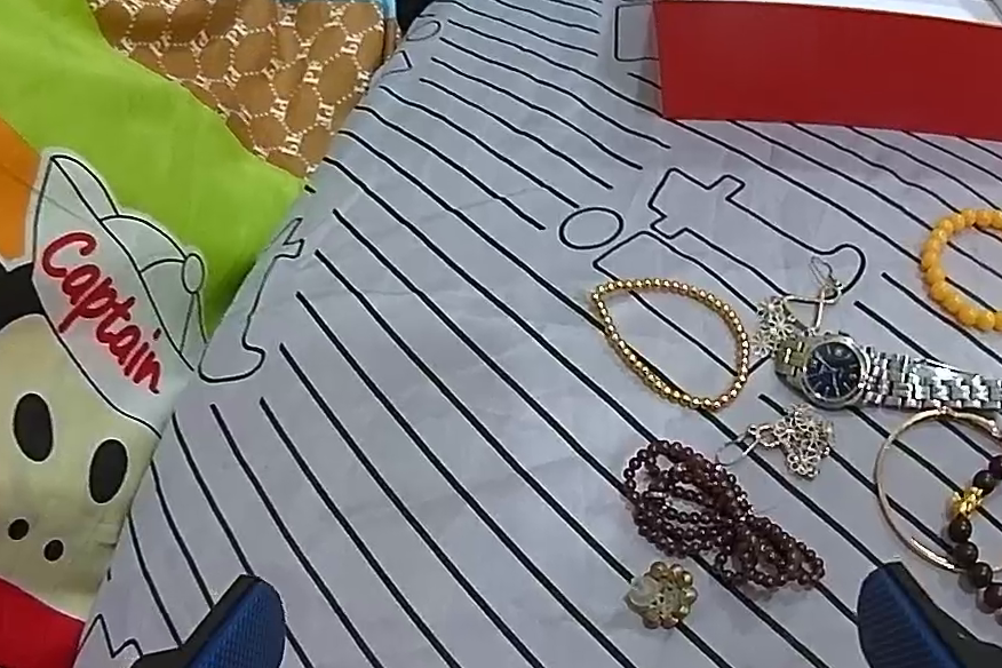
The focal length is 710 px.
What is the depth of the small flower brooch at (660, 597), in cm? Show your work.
Real size ≈ 2.0 cm
Opposite edges: (640, 618), (689, 569)
Size in the image = √((689 - 640)² + (618 - 569)²) = 69 px
Distance from the camera = focal length · real size / size in the image = 710 · 2.0 / 69 = 20.6 cm
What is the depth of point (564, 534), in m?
0.213
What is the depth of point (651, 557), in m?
0.204
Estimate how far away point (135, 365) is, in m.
0.269
